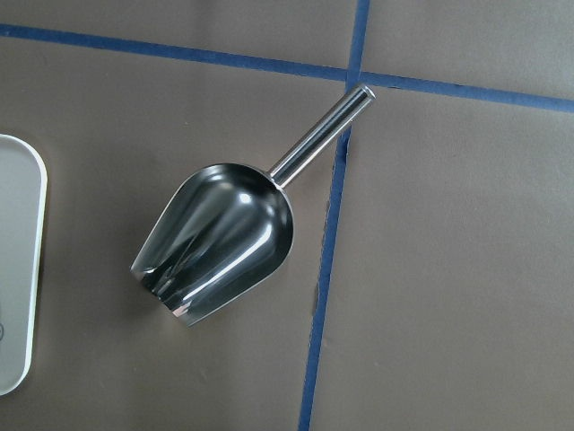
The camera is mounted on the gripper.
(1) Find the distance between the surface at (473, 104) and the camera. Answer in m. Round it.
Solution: About 0.35 m from the camera.
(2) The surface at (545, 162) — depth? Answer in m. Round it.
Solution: Close to 0.35 m.
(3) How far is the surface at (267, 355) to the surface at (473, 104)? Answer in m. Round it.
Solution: About 0.28 m.
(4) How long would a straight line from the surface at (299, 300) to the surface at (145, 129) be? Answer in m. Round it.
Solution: The distance is about 0.20 m.
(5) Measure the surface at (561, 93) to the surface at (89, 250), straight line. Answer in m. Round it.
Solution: The distance is about 0.42 m.
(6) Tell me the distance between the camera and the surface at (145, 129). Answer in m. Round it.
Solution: Around 0.35 m.
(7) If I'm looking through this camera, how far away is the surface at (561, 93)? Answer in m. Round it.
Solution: Around 0.35 m.
